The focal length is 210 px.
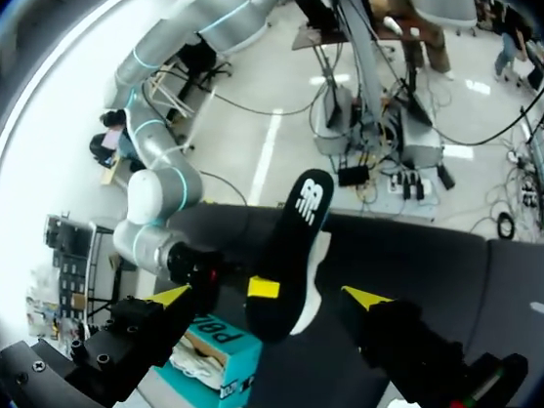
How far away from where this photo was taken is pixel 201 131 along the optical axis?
2411 mm

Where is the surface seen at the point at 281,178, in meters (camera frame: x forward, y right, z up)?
(1.587, 0.076, 0.200)

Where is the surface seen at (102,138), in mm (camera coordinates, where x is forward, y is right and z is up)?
(1936, -2234, 900)

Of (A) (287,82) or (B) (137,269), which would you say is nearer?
(A) (287,82)

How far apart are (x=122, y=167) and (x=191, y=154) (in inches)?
45.95

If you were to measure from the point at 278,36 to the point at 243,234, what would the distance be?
3385 mm

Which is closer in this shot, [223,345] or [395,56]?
[223,345]

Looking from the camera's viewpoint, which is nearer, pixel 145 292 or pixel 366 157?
pixel 366 157

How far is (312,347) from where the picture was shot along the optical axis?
1.445 ft

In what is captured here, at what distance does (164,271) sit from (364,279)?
0.441m

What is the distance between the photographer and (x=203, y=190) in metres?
0.449

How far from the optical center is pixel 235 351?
40.5 centimetres

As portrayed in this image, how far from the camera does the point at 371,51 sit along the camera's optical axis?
1.951 feet

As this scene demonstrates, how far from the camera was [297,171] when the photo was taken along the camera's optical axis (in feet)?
5.051

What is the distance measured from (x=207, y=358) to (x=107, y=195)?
108.43 inches

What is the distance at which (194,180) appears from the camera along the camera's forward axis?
1.386 ft

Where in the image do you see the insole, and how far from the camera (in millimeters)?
(292,255), 268 millimeters

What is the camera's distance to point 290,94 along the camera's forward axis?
74.23 inches
